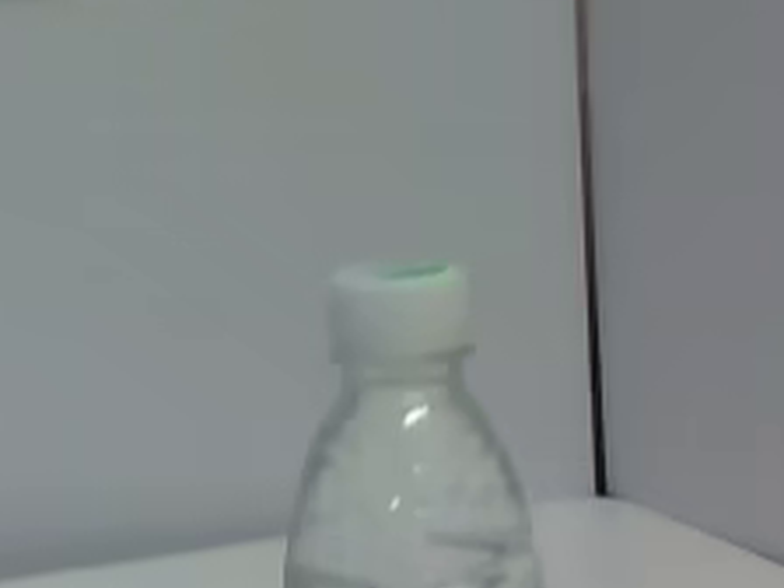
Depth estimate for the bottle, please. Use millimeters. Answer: 466
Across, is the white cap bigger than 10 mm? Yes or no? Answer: yes
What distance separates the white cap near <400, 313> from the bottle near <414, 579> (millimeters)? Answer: 58
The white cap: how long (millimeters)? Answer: 30
